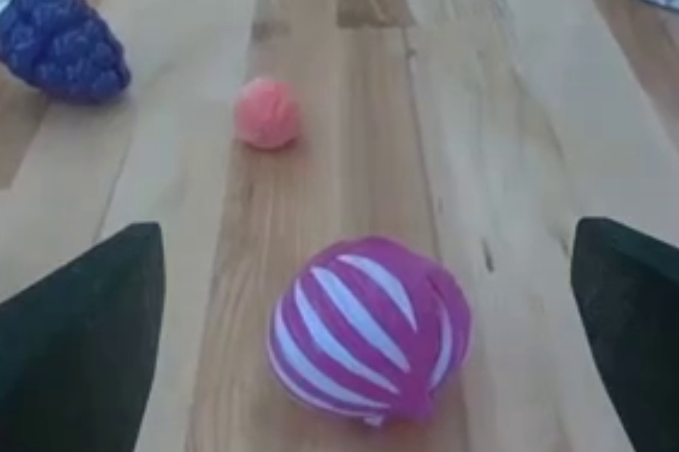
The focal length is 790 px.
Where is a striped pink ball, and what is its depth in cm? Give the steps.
Position in the image: (372, 313)
Opposite edges: (288, 291), (449, 372)
Span in pixels = √((449 − 288)² + (372 − 291)²) = 180 px
Real span ≈ 4.6 cm
Depth = focal length × real span ÷ span in pixels = 790 × 4.6 ÷ 180 = 20.2 cm
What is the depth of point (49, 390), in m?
0.069
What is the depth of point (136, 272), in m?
0.090
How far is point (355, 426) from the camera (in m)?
0.218
